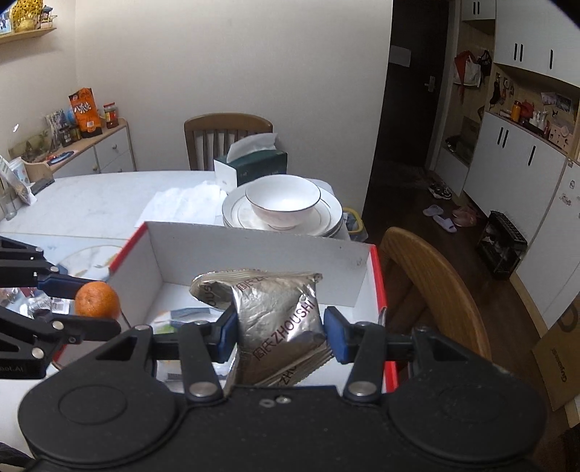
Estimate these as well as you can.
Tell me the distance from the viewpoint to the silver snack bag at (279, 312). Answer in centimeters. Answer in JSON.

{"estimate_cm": 13.4}

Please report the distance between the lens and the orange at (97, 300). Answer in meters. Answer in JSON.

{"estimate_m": 0.145}

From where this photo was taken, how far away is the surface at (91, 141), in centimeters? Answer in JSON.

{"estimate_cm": 93.0}

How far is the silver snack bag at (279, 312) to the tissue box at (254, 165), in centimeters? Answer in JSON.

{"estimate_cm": 45.5}

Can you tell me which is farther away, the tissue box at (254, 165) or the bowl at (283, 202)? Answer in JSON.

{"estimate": "tissue box"}

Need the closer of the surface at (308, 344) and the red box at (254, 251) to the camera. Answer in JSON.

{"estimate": "surface at (308, 344)"}

